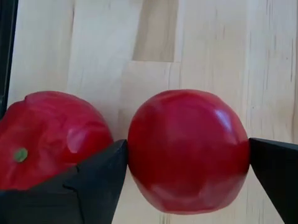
<question>Should the end effector go left or right so it's aligned with the smooth red fruit @ column 138, row 146?</question>
<answer>left</answer>
